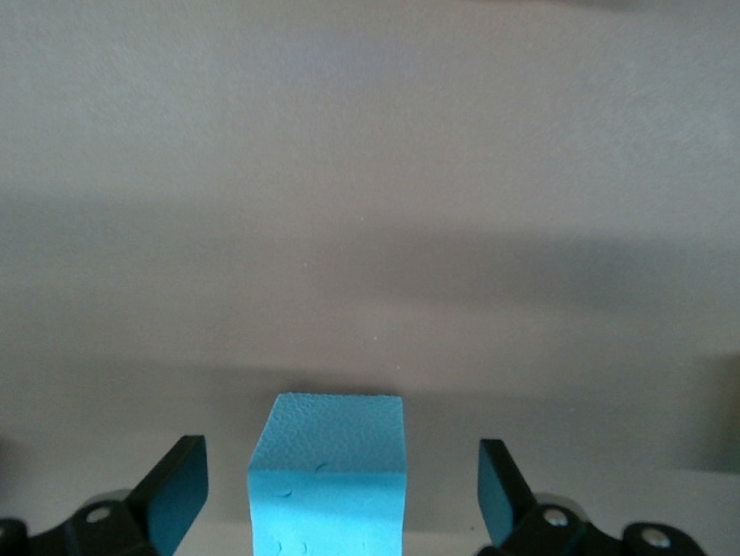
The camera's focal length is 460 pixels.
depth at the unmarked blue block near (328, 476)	16.5 centimetres
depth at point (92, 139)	19.1 centimetres
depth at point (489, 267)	20.3 centimetres
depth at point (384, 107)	18.7 centimetres
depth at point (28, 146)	19.2 centimetres
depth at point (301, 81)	18.5 centimetres
